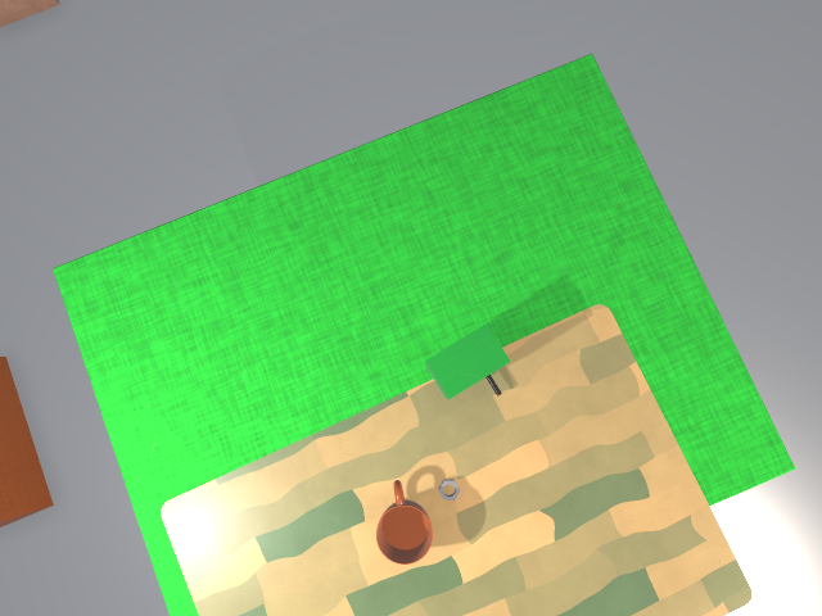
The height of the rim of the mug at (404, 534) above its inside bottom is 6 cm.
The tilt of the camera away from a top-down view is 8 degrees.
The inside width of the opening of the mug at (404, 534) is 7 cm.
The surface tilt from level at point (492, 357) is 0 degrees.
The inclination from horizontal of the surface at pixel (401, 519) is 0 degrees.
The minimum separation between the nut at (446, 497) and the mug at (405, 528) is 3 cm.
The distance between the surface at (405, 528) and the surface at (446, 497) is 7 cm.
